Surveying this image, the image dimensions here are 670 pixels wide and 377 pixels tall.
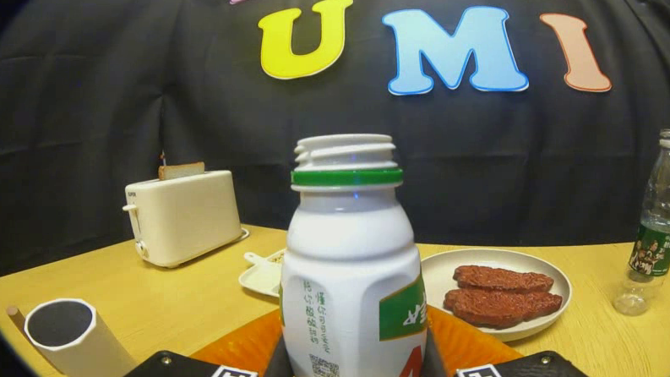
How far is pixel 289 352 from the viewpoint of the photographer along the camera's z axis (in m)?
0.097

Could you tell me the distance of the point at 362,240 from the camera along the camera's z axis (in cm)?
8.1

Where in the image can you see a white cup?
(74, 342)

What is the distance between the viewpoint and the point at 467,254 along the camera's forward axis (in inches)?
13.18

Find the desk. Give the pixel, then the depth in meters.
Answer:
(176, 300), 0.286 meters

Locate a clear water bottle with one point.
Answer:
(660, 224)

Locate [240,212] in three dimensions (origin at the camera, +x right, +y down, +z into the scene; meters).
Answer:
(-0.272, 0.077, 0.760)

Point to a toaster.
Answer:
[182,216]

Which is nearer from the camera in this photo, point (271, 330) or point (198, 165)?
point (271, 330)

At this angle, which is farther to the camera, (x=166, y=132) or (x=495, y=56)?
(x=166, y=132)

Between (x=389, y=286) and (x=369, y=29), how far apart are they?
670 millimetres

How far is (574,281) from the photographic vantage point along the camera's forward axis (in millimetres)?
254

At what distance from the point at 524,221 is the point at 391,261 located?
1.885 feet

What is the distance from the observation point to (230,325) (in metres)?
0.241

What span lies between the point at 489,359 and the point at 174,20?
134.1 centimetres

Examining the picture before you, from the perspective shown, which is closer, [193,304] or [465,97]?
[193,304]

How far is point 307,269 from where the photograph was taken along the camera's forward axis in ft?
0.277

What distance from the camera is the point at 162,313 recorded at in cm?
25.3

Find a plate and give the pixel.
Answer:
(528, 267)

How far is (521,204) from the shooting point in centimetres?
49.6

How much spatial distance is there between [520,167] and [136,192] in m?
0.726

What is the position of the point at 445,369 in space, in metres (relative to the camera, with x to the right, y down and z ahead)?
(0.037, 0.073, 0.071)
